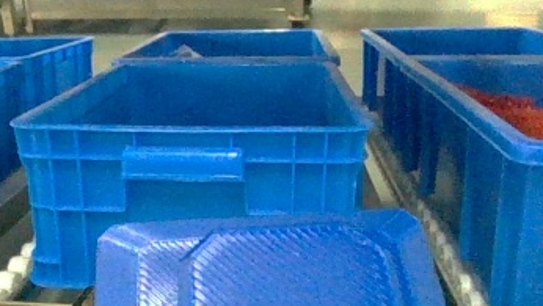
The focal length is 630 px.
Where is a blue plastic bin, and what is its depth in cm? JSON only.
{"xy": [170, 140], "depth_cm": 52.7}
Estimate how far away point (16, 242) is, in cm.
77.1
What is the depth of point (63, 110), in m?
0.672
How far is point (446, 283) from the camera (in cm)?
60.9
